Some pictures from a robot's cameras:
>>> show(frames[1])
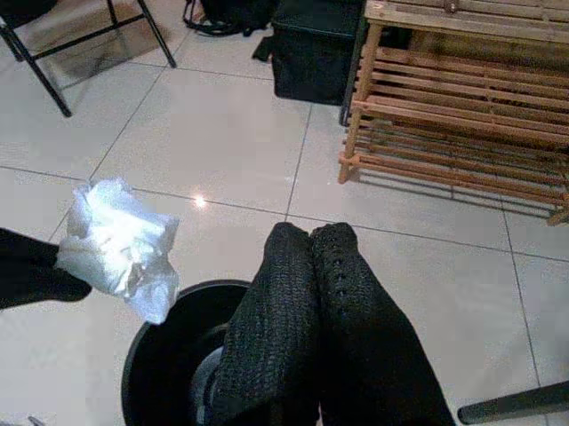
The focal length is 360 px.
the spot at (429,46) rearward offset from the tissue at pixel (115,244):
67.1cm
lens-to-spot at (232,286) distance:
52.1cm
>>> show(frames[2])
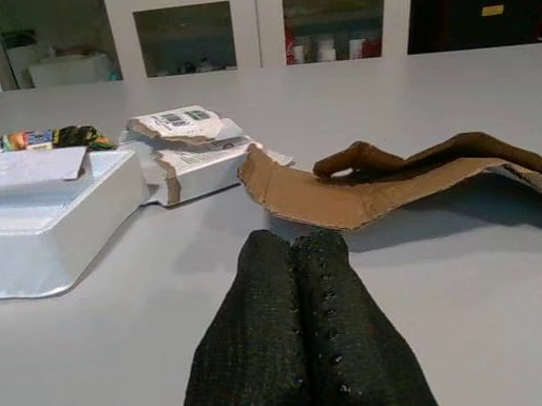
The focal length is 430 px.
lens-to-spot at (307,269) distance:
8.0cm
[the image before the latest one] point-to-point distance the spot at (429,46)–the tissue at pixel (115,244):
89.2cm
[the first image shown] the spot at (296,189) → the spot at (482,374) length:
56.9cm
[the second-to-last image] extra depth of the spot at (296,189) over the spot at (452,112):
20.1cm
